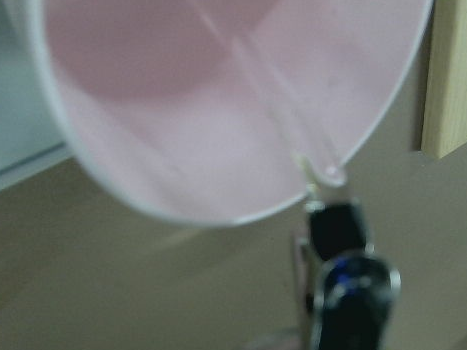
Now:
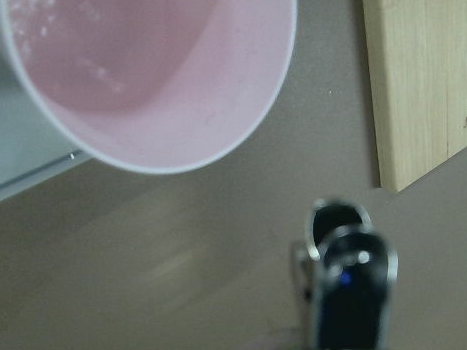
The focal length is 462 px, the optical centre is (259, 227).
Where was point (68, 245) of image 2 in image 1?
[83, 213]
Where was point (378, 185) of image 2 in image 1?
[418, 148]
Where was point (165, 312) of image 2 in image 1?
[182, 278]
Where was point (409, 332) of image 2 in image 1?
[418, 291]
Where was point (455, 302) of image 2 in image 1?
out of view
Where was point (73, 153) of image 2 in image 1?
hidden
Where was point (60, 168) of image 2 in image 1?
hidden
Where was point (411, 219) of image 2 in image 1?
[443, 183]
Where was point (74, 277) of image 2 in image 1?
[89, 246]
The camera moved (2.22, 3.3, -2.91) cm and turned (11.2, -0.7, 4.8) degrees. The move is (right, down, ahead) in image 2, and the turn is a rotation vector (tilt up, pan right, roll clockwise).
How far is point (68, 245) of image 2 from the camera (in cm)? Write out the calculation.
Match in image 1: (83, 213)
Lens distortion: small
Corrected for the turn = (83, 213) rotated by (-11.2, 0.7, -4.8) degrees = (90, 319)
Disparity in y = 319 - 245 = 74 px
Pixels from centre = 319 - 227 = 92 px
Depth = (focal length * move down - pixels from centre * move ahead) / disparity = (462 * 3.3 - 92 * (-2.91)) / 74 = (1524.6 - (-267.72)) / 74 = 1792.32 / 74 = 24.2 cm
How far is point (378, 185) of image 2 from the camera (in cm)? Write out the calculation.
Match in image 1: (418, 148)
Lens distortion: small
Corrected for the turn = (418, 148) rotated by (-11.2, 0.7, -4.8) degrees = (418, 226)
Disparity in y = 226 - 185 = 41 px
Pixels from centre = 226 - 227 = -1 px
Depth = (focal length * move down - pixels from centre * move ahead) / disparity = (462 * 3.3 - (-1) * (-2.91)) / 41 = (1524.6 - 2.91) / 41 = 1521.69 / 41 = 37.1 cm
